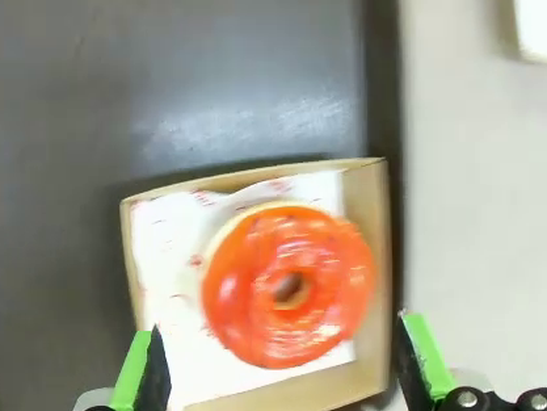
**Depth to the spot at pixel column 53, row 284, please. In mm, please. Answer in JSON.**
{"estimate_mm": 244}

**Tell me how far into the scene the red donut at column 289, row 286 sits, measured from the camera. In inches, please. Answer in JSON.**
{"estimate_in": 9.6}

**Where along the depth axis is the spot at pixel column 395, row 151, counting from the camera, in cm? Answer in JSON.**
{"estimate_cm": 26.0}

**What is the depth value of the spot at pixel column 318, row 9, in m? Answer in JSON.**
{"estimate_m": 0.249}

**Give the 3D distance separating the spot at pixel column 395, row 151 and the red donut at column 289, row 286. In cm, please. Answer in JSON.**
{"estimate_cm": 9.5}

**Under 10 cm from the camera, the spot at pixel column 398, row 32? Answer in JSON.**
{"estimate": false}

